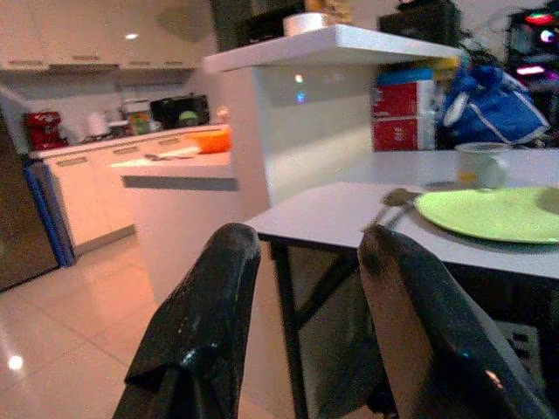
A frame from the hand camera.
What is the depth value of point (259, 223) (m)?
0.662 metres
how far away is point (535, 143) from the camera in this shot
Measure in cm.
103.7 centimetres
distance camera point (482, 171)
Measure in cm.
62.5 centimetres
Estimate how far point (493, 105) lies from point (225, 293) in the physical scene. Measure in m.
1.215 metres
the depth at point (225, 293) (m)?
0.066 metres
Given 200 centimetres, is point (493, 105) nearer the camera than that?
yes
